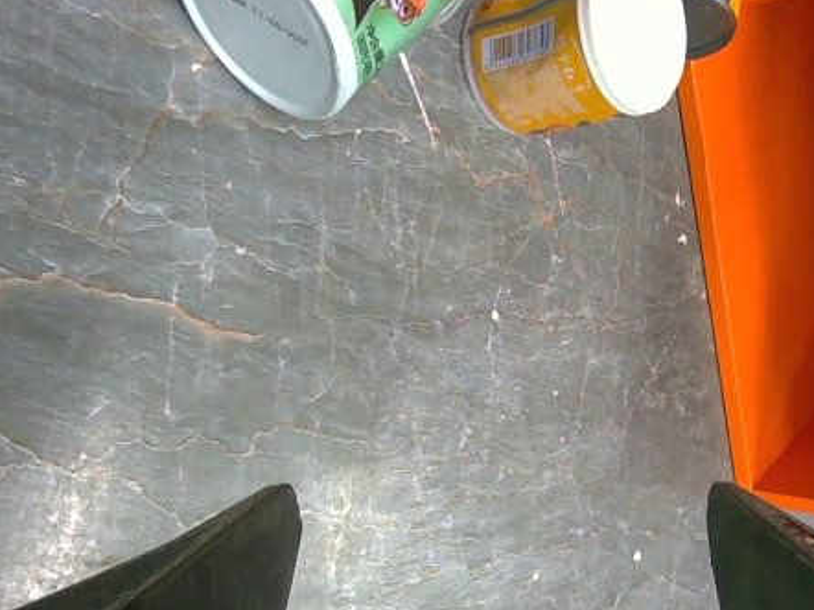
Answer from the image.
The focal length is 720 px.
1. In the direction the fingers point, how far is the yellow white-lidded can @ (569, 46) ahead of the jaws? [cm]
Still 20.1 cm.
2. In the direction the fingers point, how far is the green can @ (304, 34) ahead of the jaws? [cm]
Still 13.4 cm.
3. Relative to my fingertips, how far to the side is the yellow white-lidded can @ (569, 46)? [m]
Just about 0.027 m to the right.
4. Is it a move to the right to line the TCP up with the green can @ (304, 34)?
No.
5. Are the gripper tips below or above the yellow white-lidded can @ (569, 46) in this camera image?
In the camera image, the gripper tips are below the yellow white-lidded can @ (569, 46).
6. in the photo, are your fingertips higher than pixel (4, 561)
Yes.
